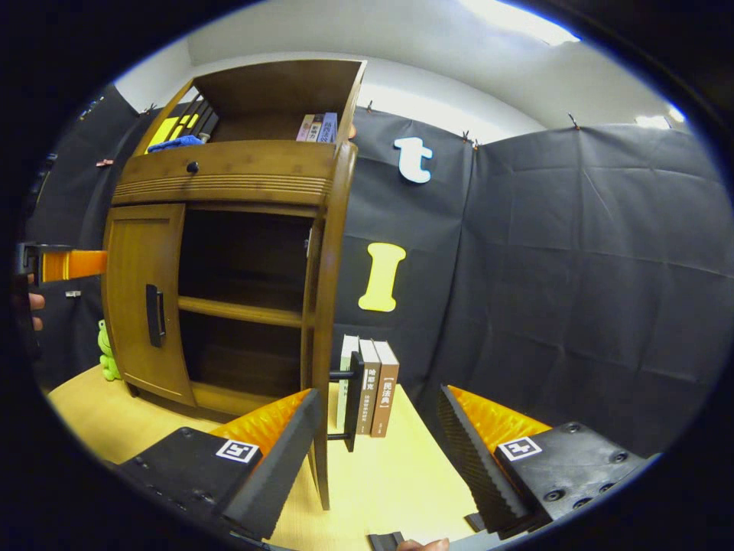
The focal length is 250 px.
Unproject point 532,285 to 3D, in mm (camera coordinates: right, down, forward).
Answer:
(585, 35, 727)

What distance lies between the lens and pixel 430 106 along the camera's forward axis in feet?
3.337

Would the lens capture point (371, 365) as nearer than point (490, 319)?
Yes

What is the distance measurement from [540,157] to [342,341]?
4.054ft

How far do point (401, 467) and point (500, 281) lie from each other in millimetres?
800

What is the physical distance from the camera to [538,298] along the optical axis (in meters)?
0.696

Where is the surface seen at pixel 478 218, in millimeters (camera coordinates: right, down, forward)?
(500, -296, 1002)

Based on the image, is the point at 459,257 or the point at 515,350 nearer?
the point at 515,350

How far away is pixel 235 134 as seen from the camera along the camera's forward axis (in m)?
0.681

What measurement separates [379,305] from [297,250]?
0.431 metres

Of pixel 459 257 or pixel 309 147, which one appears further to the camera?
pixel 459 257

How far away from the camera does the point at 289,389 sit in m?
0.604

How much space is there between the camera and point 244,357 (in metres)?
0.752

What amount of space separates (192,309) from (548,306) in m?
0.989

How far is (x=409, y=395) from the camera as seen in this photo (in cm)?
110.1

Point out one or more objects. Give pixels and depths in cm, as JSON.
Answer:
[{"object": "shelf", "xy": [242, 310], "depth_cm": 42.2}]

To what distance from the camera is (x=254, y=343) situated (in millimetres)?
777

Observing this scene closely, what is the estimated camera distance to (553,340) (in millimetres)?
607
